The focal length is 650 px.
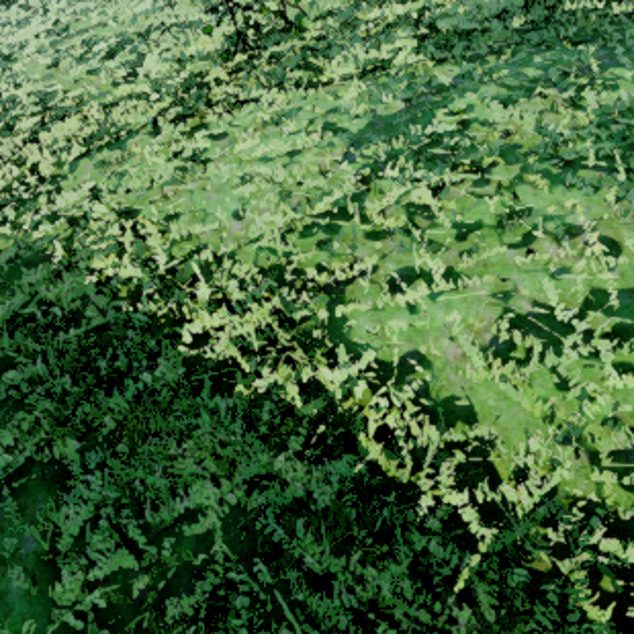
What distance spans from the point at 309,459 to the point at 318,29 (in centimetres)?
1012

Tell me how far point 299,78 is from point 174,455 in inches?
313

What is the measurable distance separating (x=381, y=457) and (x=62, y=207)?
23.4 feet

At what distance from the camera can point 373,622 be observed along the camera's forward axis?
552cm

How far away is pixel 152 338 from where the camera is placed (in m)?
7.75

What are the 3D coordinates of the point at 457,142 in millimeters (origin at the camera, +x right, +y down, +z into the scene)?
(1904, -2505, 9672)

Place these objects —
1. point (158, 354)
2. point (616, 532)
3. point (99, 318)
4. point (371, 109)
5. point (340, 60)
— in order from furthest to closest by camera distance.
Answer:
point (340, 60) > point (371, 109) > point (99, 318) > point (158, 354) > point (616, 532)

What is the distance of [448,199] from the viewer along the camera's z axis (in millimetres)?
8901

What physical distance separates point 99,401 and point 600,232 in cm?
598

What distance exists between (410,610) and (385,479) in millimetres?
1322

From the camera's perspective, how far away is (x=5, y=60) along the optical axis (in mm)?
16643

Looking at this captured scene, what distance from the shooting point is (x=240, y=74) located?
12583 millimetres

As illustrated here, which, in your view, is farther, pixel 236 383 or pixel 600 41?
pixel 600 41

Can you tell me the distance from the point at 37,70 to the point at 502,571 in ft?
51.0

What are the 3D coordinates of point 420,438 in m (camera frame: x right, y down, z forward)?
(0.89, 1.10, 6.34)

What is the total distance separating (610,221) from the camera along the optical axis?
8.13 metres

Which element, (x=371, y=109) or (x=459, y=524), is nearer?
(x=459, y=524)

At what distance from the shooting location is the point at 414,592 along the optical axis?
17.5 ft

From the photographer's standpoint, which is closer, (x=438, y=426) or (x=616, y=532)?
(x=616, y=532)

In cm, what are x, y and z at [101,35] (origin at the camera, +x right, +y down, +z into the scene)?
(-572, -747, 1626)

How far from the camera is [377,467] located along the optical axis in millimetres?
6477

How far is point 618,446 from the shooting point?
610cm

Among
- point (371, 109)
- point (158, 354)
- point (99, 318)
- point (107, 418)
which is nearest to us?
point (107, 418)
